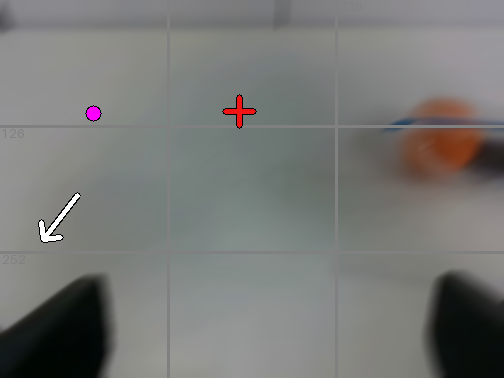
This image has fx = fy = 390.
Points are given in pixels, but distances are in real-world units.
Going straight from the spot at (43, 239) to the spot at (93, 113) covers 17.8 cm.
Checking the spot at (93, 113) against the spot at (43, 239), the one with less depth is the spot at (43, 239).
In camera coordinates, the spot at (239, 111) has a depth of 46.0 cm.
